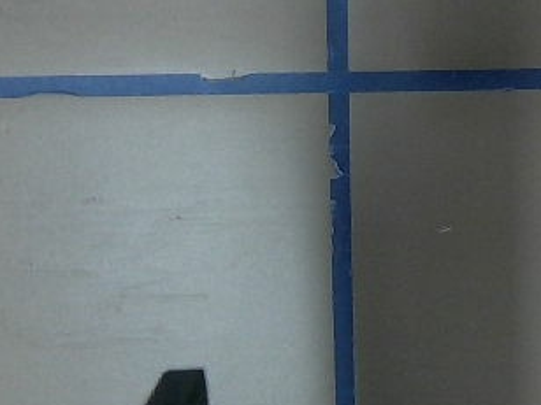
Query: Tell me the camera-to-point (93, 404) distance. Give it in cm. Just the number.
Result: 44.3
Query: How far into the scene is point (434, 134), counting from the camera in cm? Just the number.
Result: 38.9
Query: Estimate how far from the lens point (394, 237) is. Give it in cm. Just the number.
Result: 40.4
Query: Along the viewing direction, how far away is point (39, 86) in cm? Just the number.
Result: 40.3
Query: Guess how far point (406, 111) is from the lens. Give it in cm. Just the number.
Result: 38.8
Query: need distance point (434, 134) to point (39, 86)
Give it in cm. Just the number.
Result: 18.7
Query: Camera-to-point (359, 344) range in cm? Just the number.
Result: 42.1
